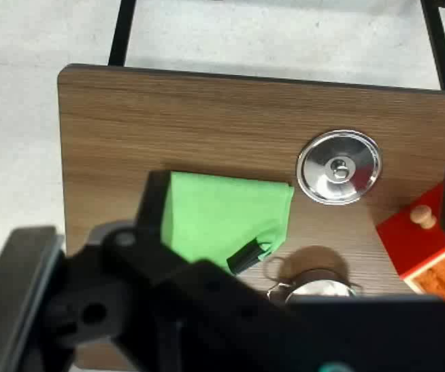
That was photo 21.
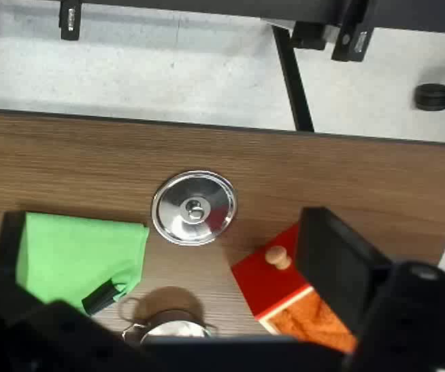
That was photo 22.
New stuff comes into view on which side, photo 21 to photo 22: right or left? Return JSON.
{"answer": "right"}
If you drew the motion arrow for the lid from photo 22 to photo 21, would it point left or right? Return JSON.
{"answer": "right"}
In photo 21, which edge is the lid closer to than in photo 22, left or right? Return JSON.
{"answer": "right"}
